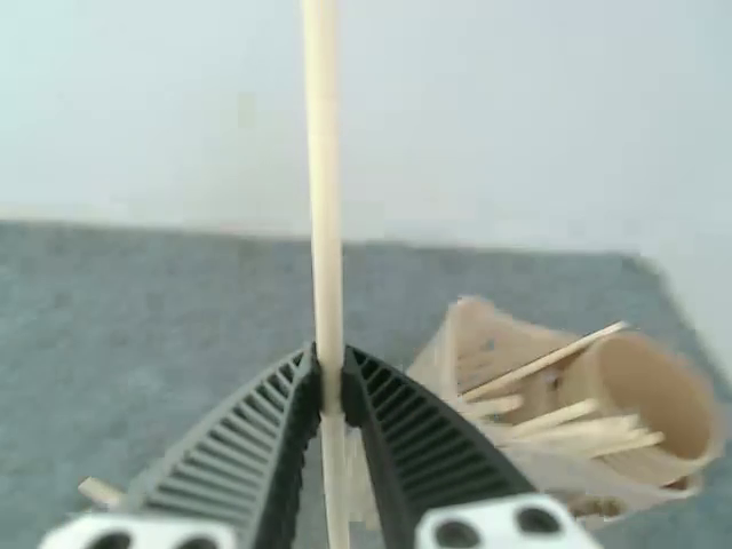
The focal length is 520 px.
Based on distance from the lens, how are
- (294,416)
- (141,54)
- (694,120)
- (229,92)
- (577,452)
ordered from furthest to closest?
(694,120)
(229,92)
(141,54)
(577,452)
(294,416)

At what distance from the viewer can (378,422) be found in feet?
0.33

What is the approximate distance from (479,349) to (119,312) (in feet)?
0.86

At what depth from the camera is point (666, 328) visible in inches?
24.56

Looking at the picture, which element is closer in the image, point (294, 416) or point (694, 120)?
point (294, 416)

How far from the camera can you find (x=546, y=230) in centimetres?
61.6

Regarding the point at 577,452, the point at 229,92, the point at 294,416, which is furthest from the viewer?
the point at 229,92

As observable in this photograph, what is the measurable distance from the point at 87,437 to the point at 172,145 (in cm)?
21.3

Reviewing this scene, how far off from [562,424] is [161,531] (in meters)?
0.23

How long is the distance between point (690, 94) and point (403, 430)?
0.54m

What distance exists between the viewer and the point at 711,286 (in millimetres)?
654

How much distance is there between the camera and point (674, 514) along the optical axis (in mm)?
450

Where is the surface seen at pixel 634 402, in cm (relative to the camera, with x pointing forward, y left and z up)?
(30.3, -15.8, -7.4)

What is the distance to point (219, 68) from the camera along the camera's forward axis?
0.36m

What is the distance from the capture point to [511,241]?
61.2 cm

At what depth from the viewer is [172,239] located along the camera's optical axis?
0.44 metres

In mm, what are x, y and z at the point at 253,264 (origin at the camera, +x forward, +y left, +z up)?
(458, 98, 10)

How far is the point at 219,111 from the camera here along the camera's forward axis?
0.38 metres

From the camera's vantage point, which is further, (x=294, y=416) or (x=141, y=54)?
(x=141, y=54)

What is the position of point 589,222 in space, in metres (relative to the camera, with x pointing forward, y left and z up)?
(0.628, -0.274, 0.065)

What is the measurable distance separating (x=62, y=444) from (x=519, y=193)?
46.1cm

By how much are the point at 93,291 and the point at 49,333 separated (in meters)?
0.04

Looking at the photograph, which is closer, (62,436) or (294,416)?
(294,416)
